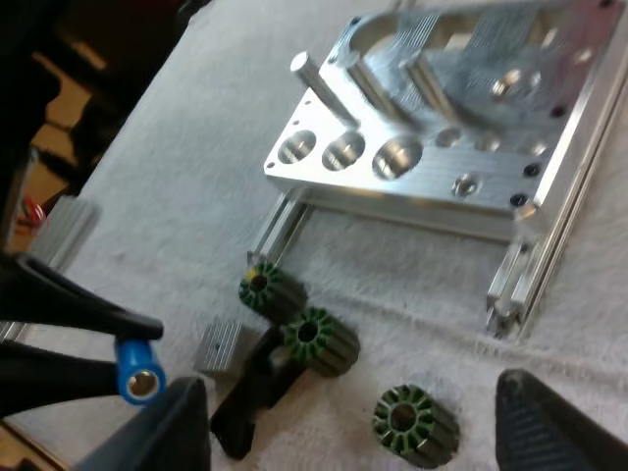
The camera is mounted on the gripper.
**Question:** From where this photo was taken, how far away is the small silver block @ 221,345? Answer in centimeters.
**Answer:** 46.4 cm.

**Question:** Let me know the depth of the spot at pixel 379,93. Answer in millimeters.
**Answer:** 460 mm.

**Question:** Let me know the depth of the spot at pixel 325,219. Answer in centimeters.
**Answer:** 51.4 cm.

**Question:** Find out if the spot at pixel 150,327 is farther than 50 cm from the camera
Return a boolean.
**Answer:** False

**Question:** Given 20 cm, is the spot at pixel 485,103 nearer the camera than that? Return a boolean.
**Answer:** False

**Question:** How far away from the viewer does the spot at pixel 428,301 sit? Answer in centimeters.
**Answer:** 41.8 cm.

